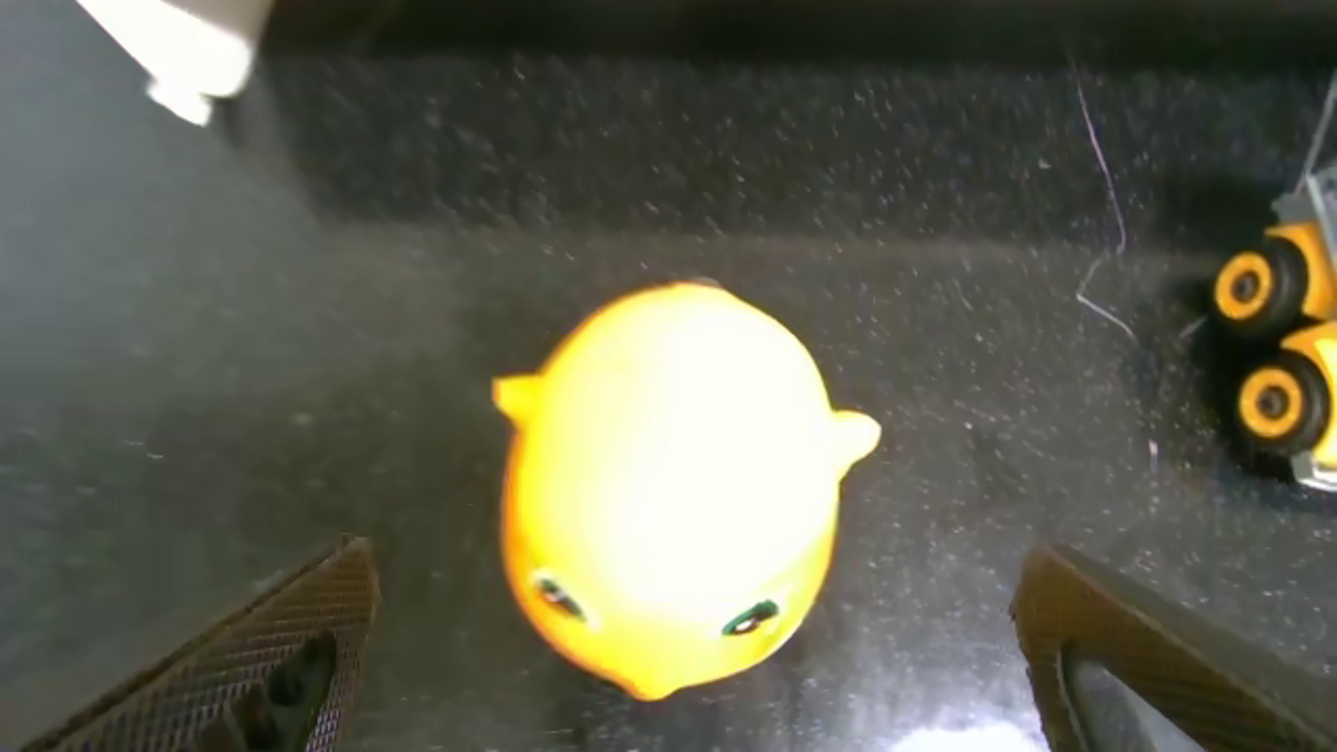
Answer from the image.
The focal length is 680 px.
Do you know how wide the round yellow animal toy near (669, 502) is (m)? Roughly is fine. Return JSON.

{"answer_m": 0.07}

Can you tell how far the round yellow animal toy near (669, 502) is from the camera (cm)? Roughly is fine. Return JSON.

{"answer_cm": 10}

